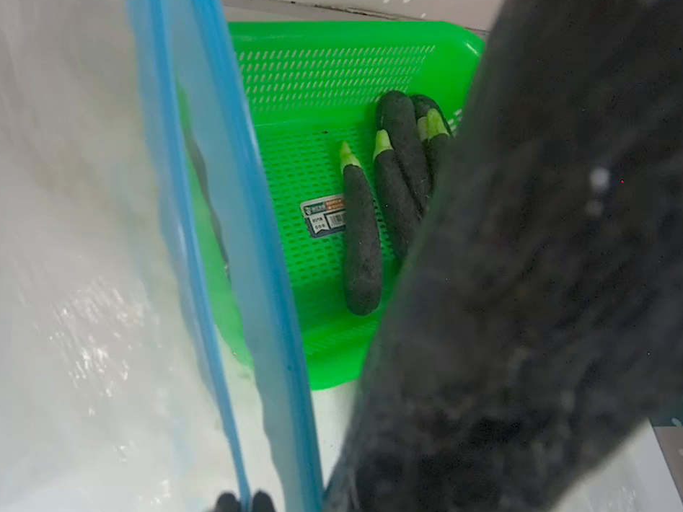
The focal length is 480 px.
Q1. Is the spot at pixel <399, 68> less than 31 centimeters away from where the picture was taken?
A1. No

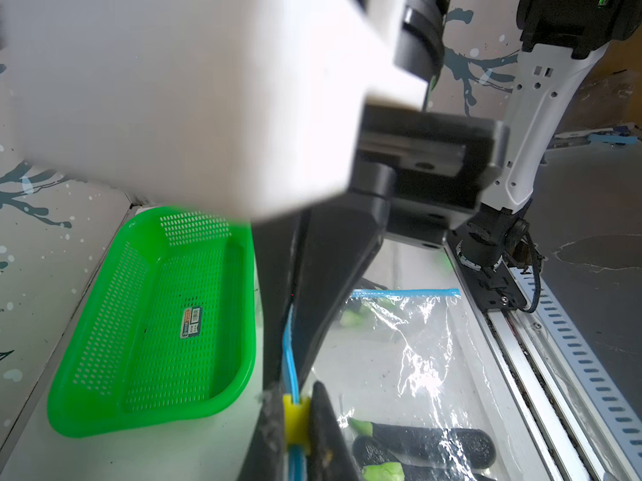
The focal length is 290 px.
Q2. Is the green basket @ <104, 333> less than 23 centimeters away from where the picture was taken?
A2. No

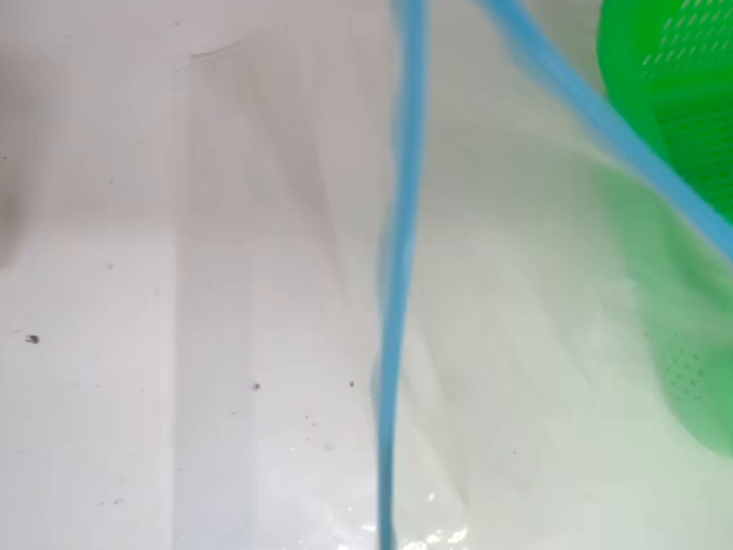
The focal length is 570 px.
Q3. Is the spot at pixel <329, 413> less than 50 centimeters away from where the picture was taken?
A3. Yes

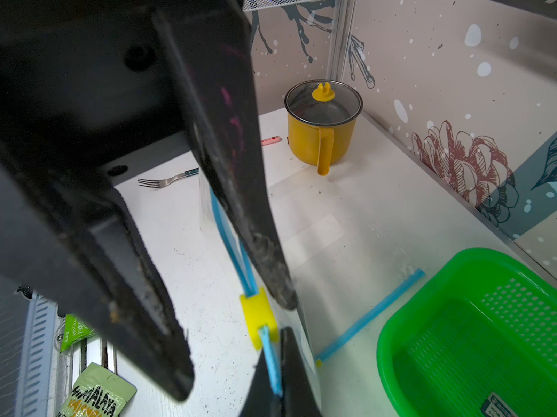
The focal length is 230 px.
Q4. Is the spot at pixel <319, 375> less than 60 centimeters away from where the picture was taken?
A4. Yes

